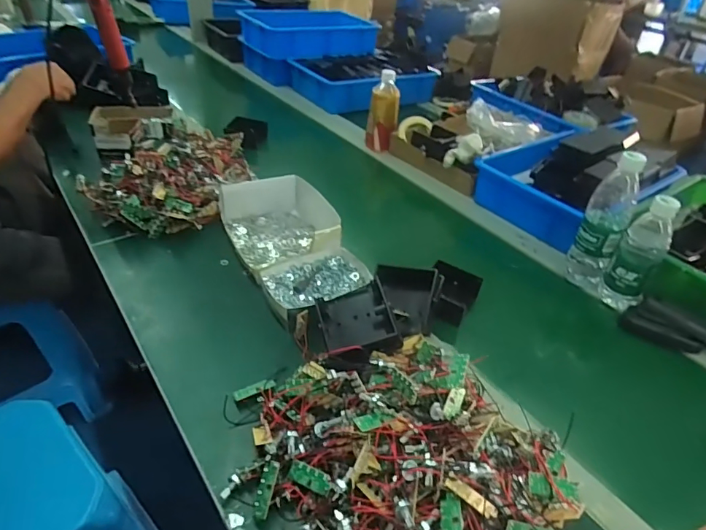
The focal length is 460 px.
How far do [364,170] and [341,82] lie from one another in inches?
10.71

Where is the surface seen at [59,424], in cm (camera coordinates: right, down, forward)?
(-49.9, 27.1, 80.4)

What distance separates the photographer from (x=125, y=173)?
0.814 m

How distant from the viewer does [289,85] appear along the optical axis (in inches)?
58.70

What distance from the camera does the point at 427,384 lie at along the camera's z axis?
0.478 m

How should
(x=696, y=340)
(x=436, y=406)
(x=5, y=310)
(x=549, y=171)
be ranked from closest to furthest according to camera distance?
(x=436, y=406), (x=696, y=340), (x=549, y=171), (x=5, y=310)

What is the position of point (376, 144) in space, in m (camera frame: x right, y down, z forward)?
(0.060, -0.303, 1.157)

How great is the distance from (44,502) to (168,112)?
0.881 metres

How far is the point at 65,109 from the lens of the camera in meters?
1.174

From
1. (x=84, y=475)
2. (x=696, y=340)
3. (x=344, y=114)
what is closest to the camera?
(x=696, y=340)

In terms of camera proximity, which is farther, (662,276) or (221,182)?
(221,182)

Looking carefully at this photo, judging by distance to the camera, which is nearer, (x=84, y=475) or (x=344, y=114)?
(x=84, y=475)

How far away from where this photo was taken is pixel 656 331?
2.201 feet

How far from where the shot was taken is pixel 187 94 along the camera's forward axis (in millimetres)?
2525

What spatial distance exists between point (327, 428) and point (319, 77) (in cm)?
111.9

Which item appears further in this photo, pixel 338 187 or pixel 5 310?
pixel 338 187

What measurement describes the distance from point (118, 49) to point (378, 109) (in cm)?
55.6

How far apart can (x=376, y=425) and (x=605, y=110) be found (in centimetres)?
122.3

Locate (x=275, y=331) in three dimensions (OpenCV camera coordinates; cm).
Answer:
(-11.0, 9.5, 65.9)

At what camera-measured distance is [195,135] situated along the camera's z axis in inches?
41.95

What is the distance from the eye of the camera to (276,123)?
1629mm

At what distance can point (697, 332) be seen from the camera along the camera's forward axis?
2.173 ft

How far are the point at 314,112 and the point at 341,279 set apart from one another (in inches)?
34.77
